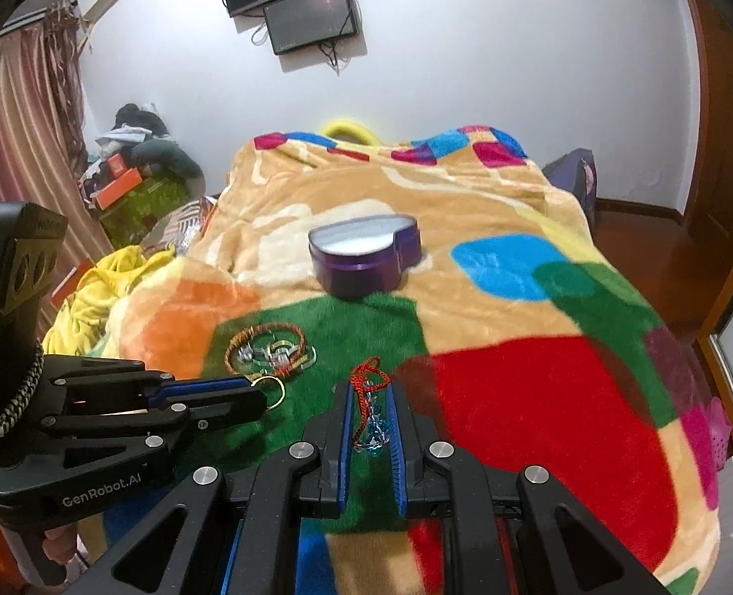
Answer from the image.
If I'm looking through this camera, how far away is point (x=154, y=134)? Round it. 129 cm
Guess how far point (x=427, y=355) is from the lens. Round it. 18 cm
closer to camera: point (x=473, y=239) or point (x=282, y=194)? point (x=473, y=239)
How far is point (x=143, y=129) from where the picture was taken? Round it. 123 cm
